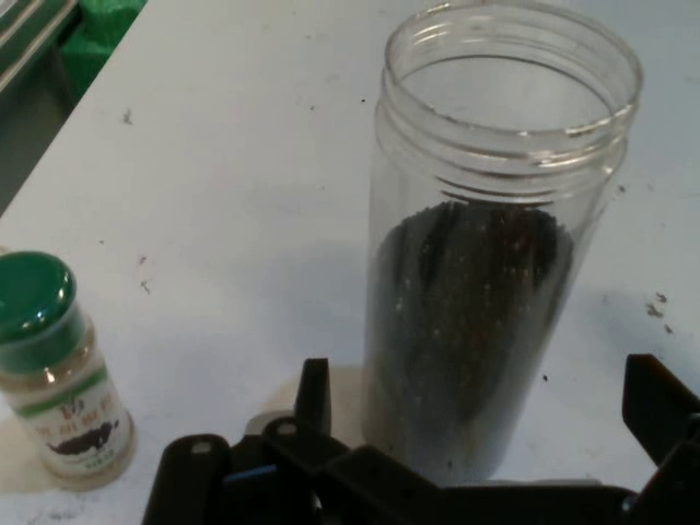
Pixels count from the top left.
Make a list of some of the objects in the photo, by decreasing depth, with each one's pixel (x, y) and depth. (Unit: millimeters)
- green plastic bag: [104, 23], 665 mm
- green-capped spice bottle: [54, 375], 222 mm

